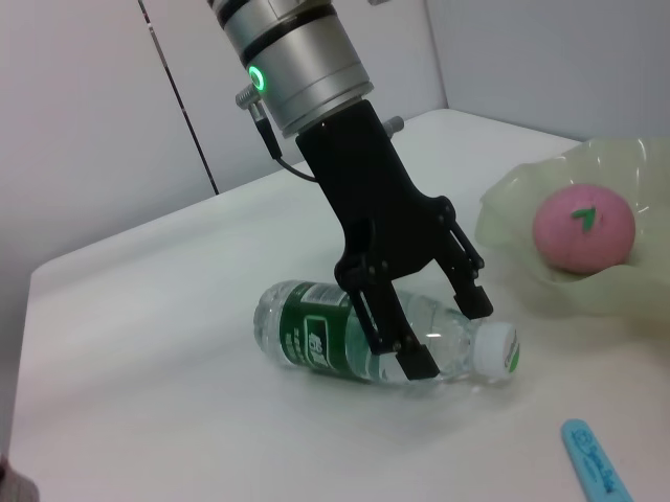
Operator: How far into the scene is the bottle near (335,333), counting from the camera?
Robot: 39.0 centimeters
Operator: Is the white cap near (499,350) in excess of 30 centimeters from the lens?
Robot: yes
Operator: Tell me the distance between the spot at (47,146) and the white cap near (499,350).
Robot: 63.5 centimeters
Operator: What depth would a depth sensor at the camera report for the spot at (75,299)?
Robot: 66.6 centimeters
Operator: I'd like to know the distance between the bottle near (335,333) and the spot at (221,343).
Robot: 15.6 centimeters
